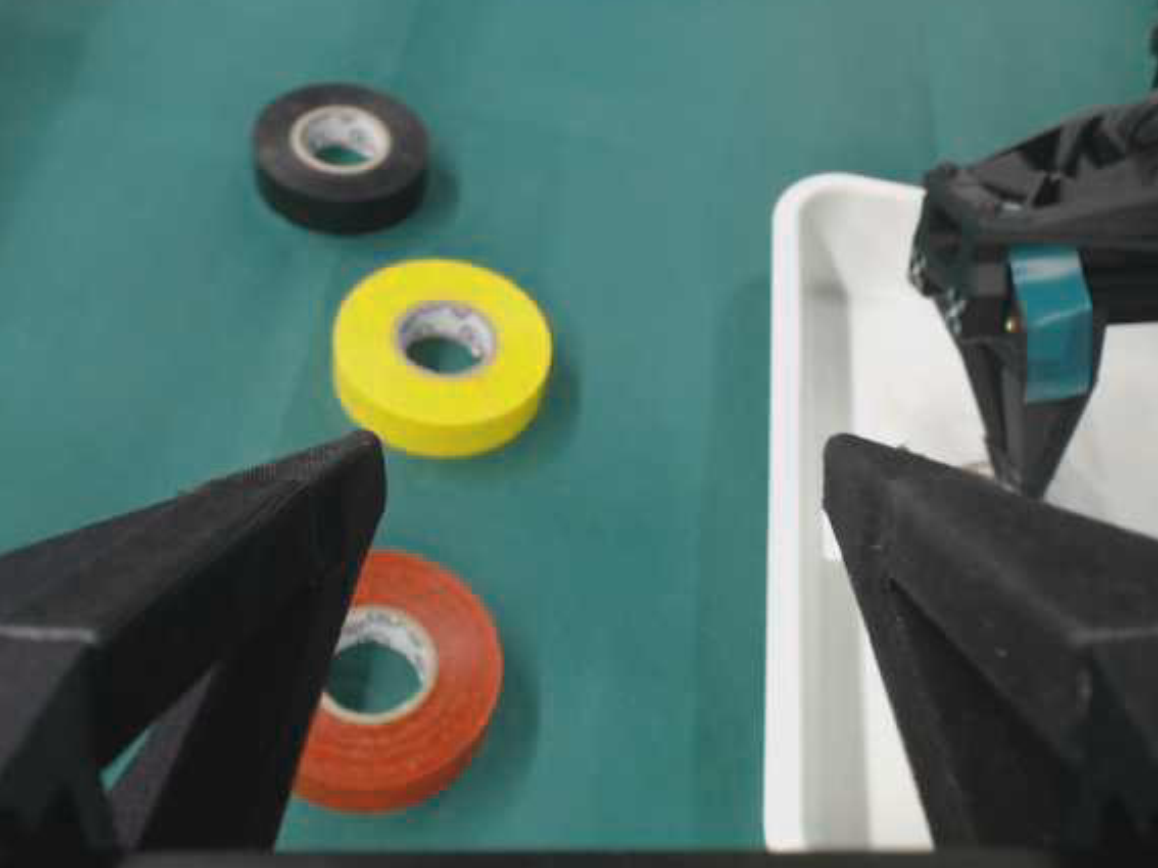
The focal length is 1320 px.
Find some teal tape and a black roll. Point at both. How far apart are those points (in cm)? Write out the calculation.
Teal tape: at (1054, 301), depth ≈ 32.1 cm
Black roll: at (364, 184), depth ≈ 49.4 cm
Gap in the image plane ≈ 21.1 cm
Depth gap = 49.4 − 32.1 = 17.3 cm
Distance = √(gap in the image plane² + depth gap²) = √(21.1² + 17.3²) = 27.3 cm
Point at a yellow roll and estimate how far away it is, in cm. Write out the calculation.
Location: (427, 413)
Edges: (333, 358), (550, 358)
Span in pixels = 550 − 333 = 217 px
Physical span ≈ 7.3 cm
Distance from the camera = focal length × physical span / span in pixels = 1320 × 7.3 / 217 = 44.4 cm
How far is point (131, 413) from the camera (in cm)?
43.4
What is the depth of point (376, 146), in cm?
51.6
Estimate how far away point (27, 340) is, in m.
0.444
